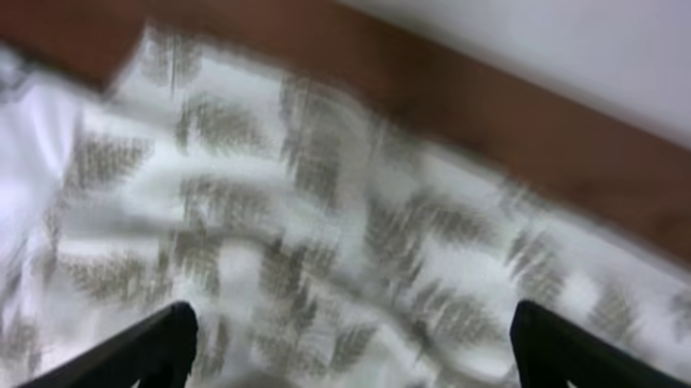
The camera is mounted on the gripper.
What depth does the camera see the cloth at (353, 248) at? Roughly is fine. Write numbers in words.
thirty centimetres

